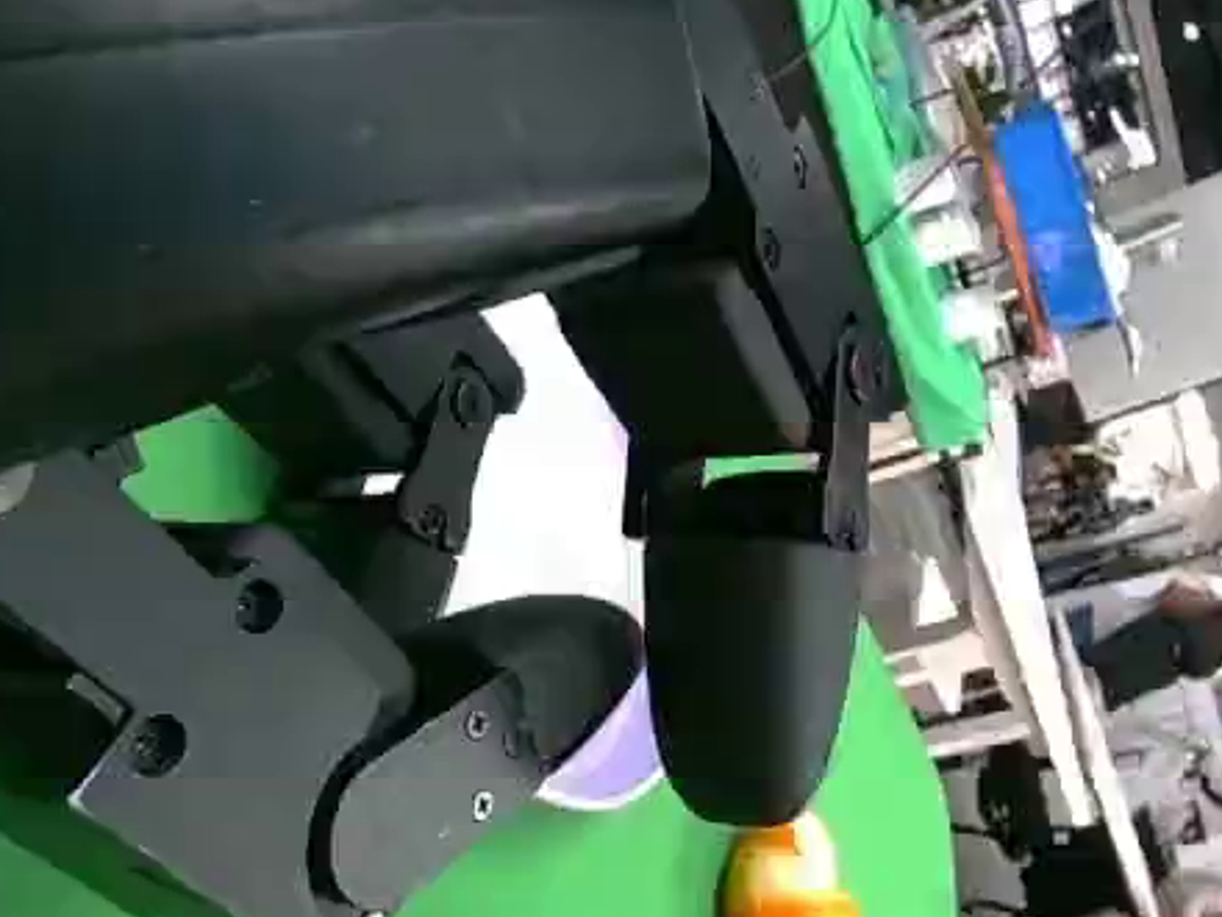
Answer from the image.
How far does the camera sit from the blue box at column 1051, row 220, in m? 1.172 meters
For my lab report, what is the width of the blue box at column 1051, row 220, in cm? 7.9 centimeters
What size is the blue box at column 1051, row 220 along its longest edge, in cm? 25.1 centimeters
